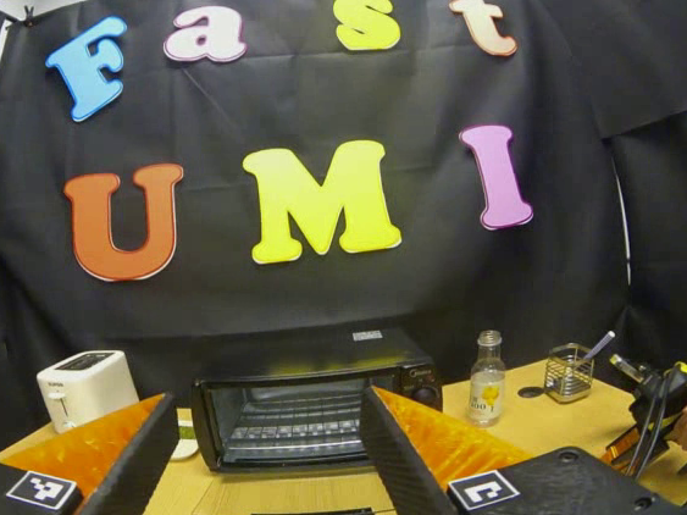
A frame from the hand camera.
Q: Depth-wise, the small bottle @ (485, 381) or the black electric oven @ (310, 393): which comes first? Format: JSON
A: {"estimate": "small bottle"}
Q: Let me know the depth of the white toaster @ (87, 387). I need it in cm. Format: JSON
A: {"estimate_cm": 51.6}
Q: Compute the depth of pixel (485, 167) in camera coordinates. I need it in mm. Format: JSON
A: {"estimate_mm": 872}
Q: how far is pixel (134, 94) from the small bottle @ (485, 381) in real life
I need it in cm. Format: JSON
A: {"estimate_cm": 102.6}
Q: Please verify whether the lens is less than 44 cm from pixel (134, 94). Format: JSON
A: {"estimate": false}
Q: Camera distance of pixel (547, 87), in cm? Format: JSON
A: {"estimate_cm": 91.3}
